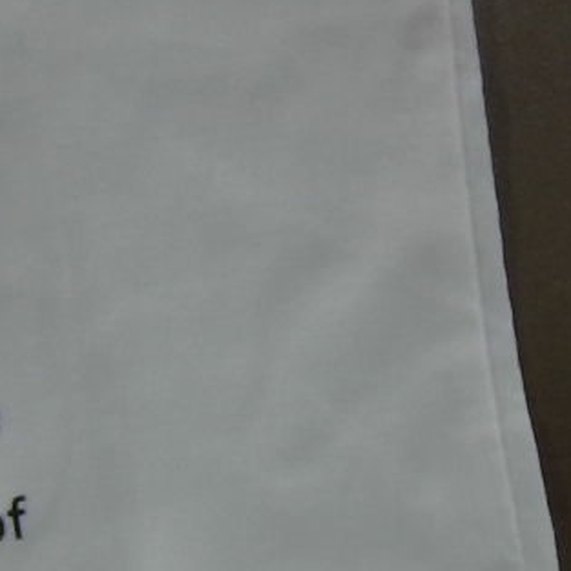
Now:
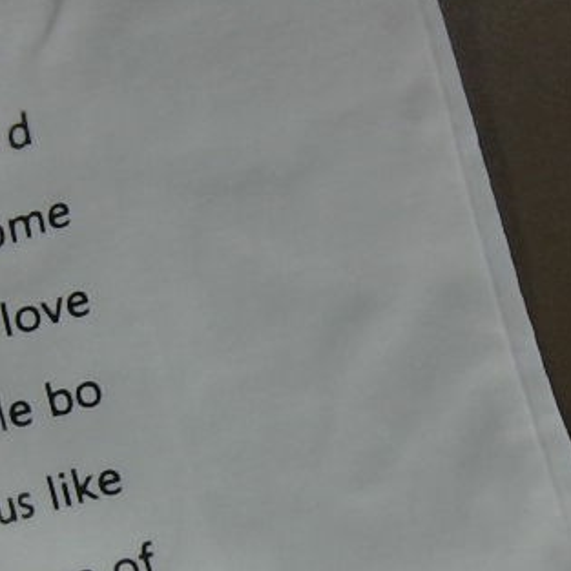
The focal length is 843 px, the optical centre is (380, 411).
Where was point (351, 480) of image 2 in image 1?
[276, 456]
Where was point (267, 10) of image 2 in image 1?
out of view
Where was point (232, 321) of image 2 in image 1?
[163, 249]
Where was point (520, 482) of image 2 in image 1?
[473, 485]
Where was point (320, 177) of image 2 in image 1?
[292, 97]
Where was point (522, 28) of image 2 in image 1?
out of view
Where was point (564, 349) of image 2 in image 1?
[544, 340]
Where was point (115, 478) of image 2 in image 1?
out of view
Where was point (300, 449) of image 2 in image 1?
[221, 412]
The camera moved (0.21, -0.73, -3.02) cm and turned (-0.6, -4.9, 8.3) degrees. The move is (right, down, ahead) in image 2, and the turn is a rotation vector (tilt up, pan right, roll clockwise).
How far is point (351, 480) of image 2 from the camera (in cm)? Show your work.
In image 1: (276, 456)
Lens distortion: small
With the camera's turn undone = (276, 456) rotated by (0.6, 4.9, -8.3) degrees = (355, 456)
Disparity in y = 456 - 480 = -24 px
Pixels from centre = 456 - 411 = 45 px
Depth = (focal length * move down - pixels from centre * move ahead) / disparity = (843 * (-0.73) - 45 * (-3.02)) / (-24) = (-615.39 - (-135.9)) / (-24) = -479.49 / (-24) = 20.0 cm
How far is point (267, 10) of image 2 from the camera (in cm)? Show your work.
In image 1: out of view, so can't triangulate
Estimated depth ≈ 20.3 cm
